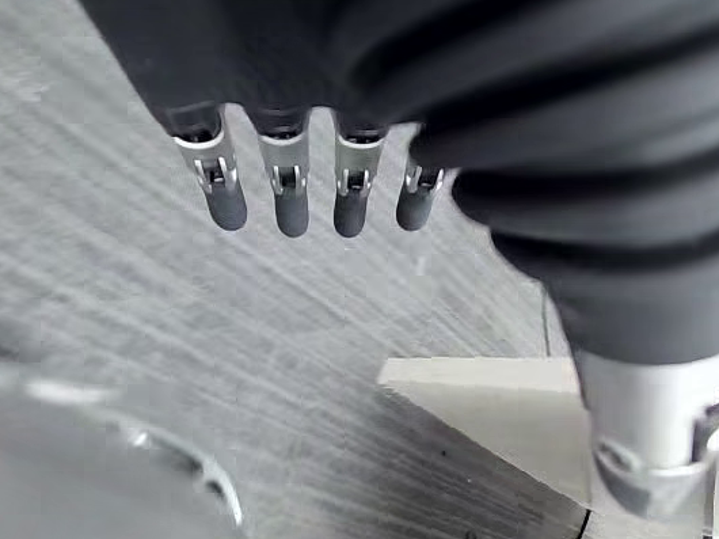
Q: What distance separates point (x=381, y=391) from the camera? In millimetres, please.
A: 867 mm
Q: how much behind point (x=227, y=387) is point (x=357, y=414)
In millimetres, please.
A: 162 mm
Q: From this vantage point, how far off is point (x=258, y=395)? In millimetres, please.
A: 685 mm
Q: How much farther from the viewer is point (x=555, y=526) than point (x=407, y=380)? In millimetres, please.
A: 458 mm
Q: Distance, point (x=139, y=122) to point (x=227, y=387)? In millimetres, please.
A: 428 mm
